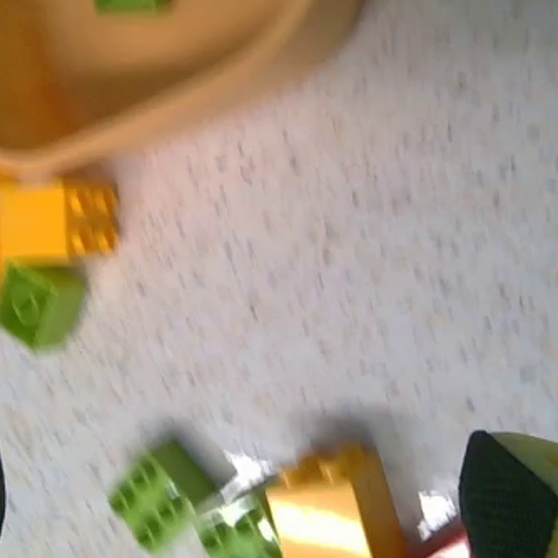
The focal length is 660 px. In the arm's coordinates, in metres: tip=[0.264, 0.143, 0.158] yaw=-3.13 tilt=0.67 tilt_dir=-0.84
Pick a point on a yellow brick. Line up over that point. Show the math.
Yellow brick: at (328, 528)
Spot straight below the gripper: (431, 330)
Gap right in the picture: about -0.029 m
Gap up in the picture: about -0.062 m
Picture right, in the arm's axes = (cos(yaw), sin(yaw)) = (cos(-3.13), sin(-3.13)) = (-1.000, -0.012)
Picture up, in the arm's axes = (-sin(yaw), cos(yaw)) = (0.012, -1.000)
Move = gap right * picture right + gap up * picture up = -0.029 * (-1.000, -0.012) + (-0.062) * (0.012, -1.000) = (0.028, 0.062) m
Goal = tip + move = (0.264, 0.143) + (0.028, 0.062) = (0.292, 0.205) m
Distance to move = sqrt(0.028^2 + 0.062^2) = 0.068 m
Lined up already (within 0.02 m)? 0.068 >= 0.02, so no
